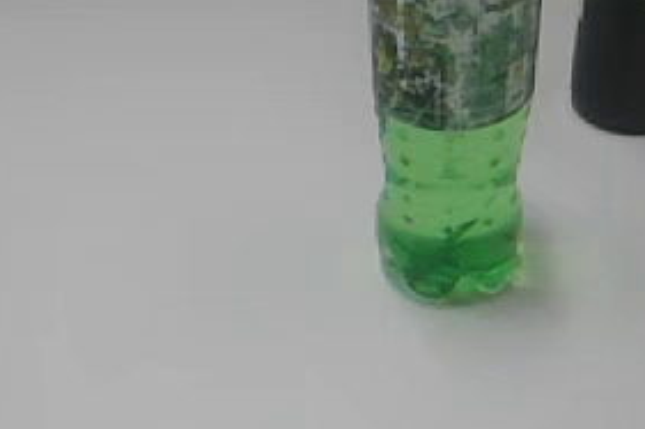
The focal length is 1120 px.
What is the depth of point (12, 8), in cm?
66.5
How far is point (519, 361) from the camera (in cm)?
46.2
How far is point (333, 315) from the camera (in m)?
0.487
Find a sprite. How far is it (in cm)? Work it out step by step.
Pixel: (453, 69)
Edges: (372, 76), (533, 76)
Span in the image = 533 - 372 = 161 px
True span ≈ 5.7 cm
Distance = focal length * true span / span in the image = 1120 * 5.7 / 161 = 39.7 cm
